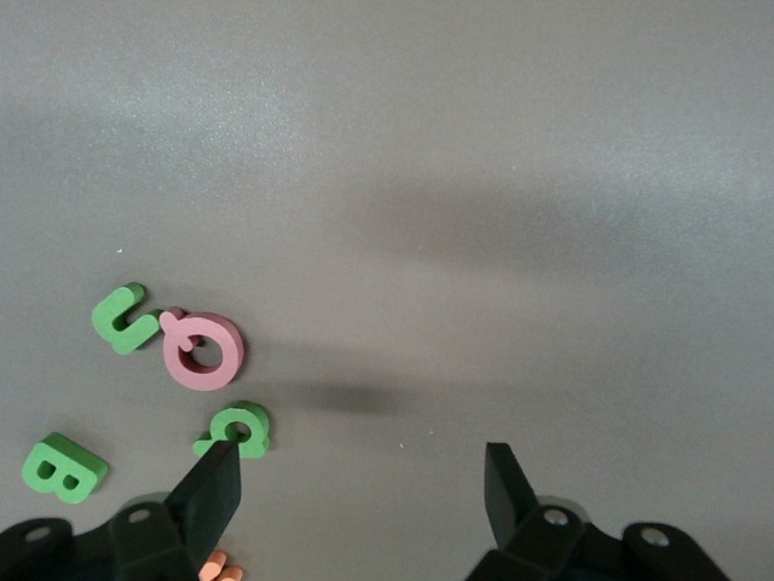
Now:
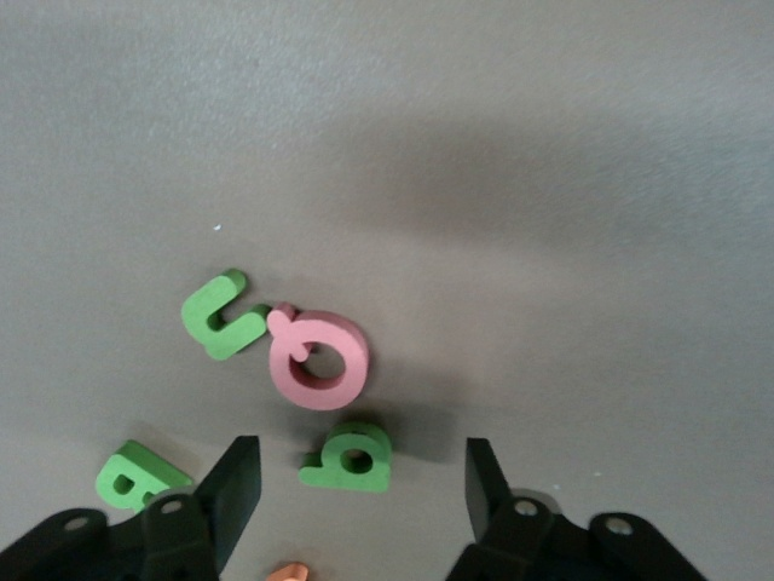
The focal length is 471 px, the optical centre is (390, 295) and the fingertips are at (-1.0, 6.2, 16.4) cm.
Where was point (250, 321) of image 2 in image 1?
[147, 321]
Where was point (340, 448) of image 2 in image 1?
[224, 422]
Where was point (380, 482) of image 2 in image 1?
[258, 448]
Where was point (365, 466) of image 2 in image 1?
[245, 435]
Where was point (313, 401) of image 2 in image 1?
[199, 383]
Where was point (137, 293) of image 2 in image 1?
[56, 305]
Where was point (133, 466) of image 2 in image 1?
[54, 452]
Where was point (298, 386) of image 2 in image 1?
[186, 372]
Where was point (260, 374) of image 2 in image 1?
[157, 364]
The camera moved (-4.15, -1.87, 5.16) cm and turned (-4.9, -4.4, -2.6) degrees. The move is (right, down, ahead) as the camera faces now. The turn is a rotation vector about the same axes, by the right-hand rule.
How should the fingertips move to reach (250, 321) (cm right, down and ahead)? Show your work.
Same point in image 1: (147, 321)
Lens distortion: small
With the camera's turn undone = (147, 321) rotated by (4.9, 4.4, 2.6) degrees = (191, 271)
Disparity in x = 191 - 250 = -59 px
Pixels from centre = 191 - 390 = -199 px
Depth = (focal length * move right - pixels from centre * move ahead) / disparity = (471 * (-4.15) - (-199) * 5.16) / (-59) = (-1954.65 - (-1026.84)) / (-59) = -927.81 / (-59) = 15.7 cm
Right of the camera = (x - centre x) * depth / focal length = (250 - 390) * 15.7 / 471 = -4.7 cm
Down from the camera = (y - centre y) * depth / focal length = (321 - 295) * 15.7 / 471 = 0.9 cm
Offset = (right, down, depth) - fingertips = (-4.7, 0.9, 15.7) - (-1.0, 6.2, 16.4) = (-3.7, -5.3, -0.7) cm
Would closing now pinch that exact spot? no
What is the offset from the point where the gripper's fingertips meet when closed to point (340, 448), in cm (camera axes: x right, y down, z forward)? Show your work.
Same point in image 1: (224, 422)
Lens distortion: small
With the camera's turn undone = (224, 422) rotated by (4.9, 4.4, 2.6) degrees = (262, 371)
Disparity in x = 262 - 340 = -78 px
Pixels from centre = 262 - 390 = -128 px
Depth = (focal length * move right - pixels from centre * move ahead) / disparity = (471 * (-4.15) - (-128) * 5.16) / (-78) = (-1954.65 - (-660.48)) / (-78) = -1294.17 / (-78) = 16.6 cm
Right of the camera = (x - centre x) * depth / focal length = (340 - 390) * 16.6 / 471 = -1.8 cm
Down from the camera = (y - centre y) * depth / focal length = (448 - 295) * 16.6 / 471 = 5.4 cm
Offset = (right, down, depth) - fingertips = (-1.8, 5.4, 16.6) - (-1.0, 6.2, 16.4) = (-0.8, -0.8, 0.2) cm
Would closing now pinch that exact spot? yes
